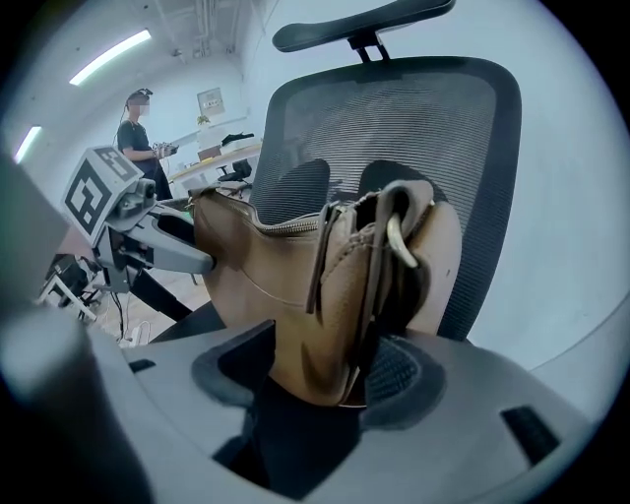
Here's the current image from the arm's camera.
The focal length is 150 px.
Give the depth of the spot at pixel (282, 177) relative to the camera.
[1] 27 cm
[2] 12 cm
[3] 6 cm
1
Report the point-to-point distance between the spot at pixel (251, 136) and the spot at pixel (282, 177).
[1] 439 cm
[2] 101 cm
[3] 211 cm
2
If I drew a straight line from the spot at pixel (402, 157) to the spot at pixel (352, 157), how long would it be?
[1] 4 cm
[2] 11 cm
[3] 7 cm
3
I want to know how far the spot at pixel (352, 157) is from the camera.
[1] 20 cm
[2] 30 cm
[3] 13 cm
1
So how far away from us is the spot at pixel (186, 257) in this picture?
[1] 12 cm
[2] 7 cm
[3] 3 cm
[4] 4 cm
1
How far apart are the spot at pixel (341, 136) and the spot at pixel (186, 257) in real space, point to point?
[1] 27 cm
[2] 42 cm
1
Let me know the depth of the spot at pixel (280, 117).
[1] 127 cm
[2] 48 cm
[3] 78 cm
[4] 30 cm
4
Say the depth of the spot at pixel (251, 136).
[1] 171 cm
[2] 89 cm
2
